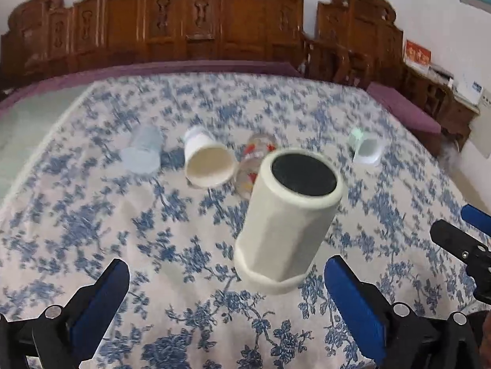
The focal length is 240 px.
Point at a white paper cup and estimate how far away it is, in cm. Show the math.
Pixel: (211, 163)
Opposite edges: (185, 157), (234, 155)
Apparent size = sqrt((234 - 185)^2 + (157 - 155)^2) = 49 px
Physical size ≈ 6.7 cm
Depth = focal length * physical size / apparent size = 240 * 6.7 / 49 = 32.8 cm
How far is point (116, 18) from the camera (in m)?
1.047
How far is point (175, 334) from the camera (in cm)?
20.4
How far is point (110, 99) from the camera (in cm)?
57.1
